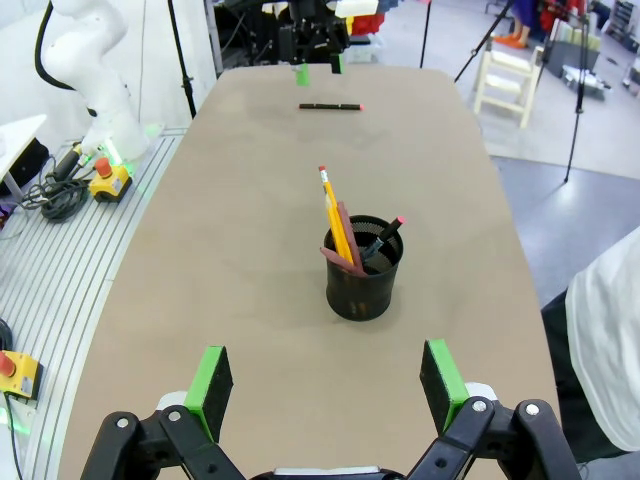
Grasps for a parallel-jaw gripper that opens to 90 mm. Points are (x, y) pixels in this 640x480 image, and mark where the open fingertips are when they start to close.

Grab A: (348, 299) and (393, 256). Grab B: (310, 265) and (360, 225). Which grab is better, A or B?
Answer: B

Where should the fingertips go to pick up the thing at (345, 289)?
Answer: [[308, 256], [356, 219]]

